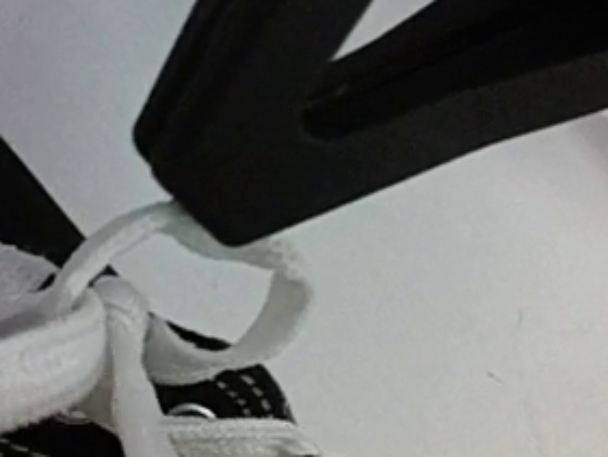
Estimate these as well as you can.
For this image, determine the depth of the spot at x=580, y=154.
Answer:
The depth is 379 millimeters.
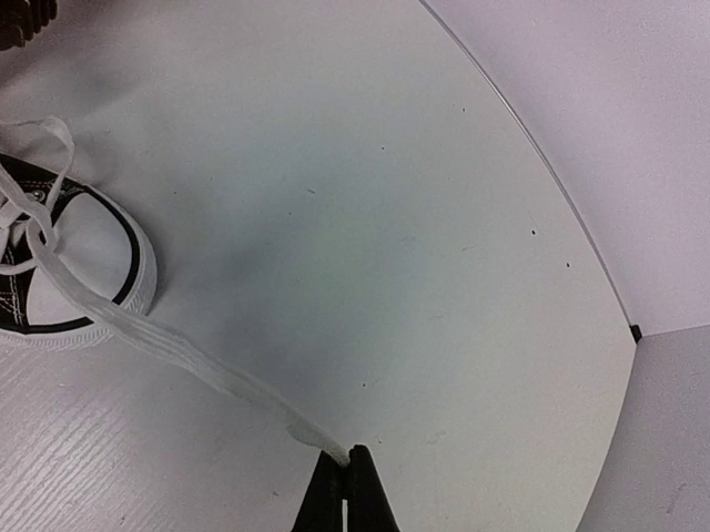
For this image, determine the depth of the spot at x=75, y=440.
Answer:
The depth is 151 millimeters.
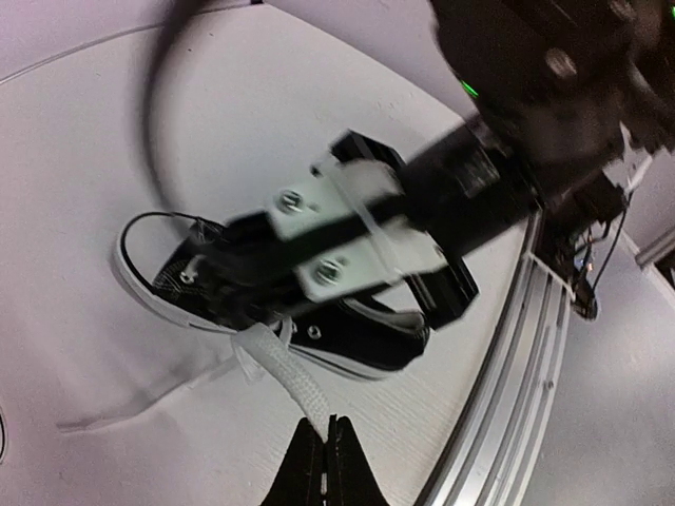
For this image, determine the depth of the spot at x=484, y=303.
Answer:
The depth is 370 millimeters.
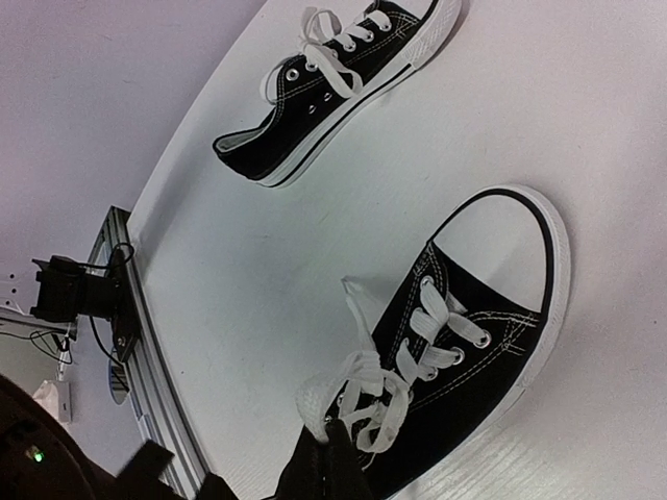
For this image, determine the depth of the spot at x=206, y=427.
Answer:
The depth is 319 millimeters.
